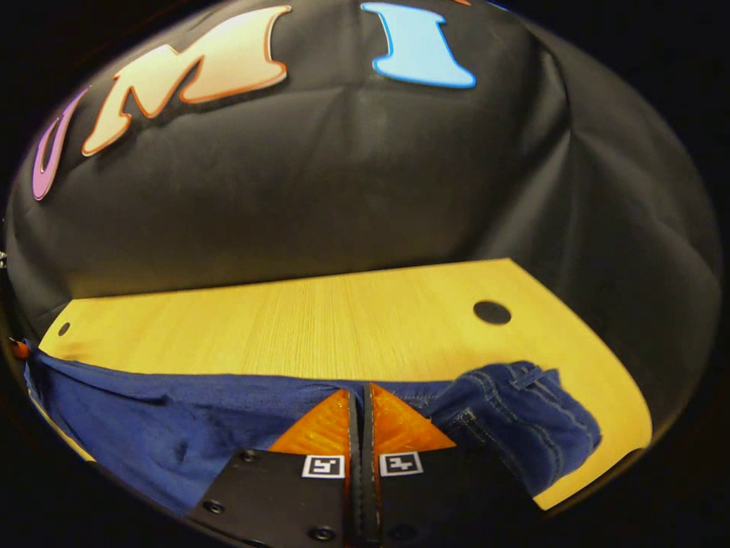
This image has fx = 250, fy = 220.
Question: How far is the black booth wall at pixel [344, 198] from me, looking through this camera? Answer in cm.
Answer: approx. 33.3 centimetres

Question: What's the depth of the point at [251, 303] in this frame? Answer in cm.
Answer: approx. 34.4 centimetres

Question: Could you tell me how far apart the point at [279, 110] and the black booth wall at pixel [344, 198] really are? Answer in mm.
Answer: approx. 175 millimetres

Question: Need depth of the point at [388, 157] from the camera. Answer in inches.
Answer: approx. 12.3 inches

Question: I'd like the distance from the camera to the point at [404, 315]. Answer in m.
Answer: approx. 0.316 metres

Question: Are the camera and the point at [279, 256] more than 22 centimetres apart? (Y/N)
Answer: Y

